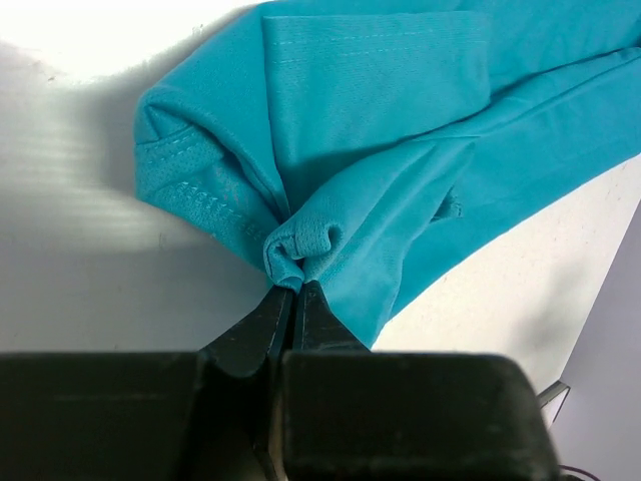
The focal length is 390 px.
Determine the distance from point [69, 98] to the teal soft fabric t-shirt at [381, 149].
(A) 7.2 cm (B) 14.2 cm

(B) 14.2 cm

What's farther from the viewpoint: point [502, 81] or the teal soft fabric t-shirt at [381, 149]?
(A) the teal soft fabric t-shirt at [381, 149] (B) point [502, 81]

(B) point [502, 81]

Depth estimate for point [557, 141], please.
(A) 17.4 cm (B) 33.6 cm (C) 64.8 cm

(B) 33.6 cm

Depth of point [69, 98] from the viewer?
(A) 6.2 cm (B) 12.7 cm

(B) 12.7 cm

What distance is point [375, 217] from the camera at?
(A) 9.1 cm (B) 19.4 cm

(B) 19.4 cm

